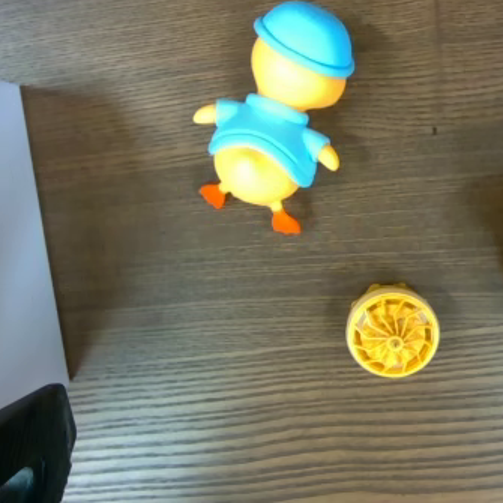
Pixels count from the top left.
Prompt: Which lateral side of the fingertips, as seen in the photo, is the round yellow ribbed toy at 392,322 on?
Response: Right.

Prompt: which way should the gripper go, right or left, to give the duck at 269,150 more room?
Response: Right.

Prompt: Taking the round yellow ribbed toy at 392,322 as the reference point, is the blue hat at 299,29 to the right or to the left in the picture?
Response: Left.

Prompt: Direction in the image for moving the round yellow ribbed toy at 392,322 to the duck at 269,150? Answer up or down.
Response: Up.

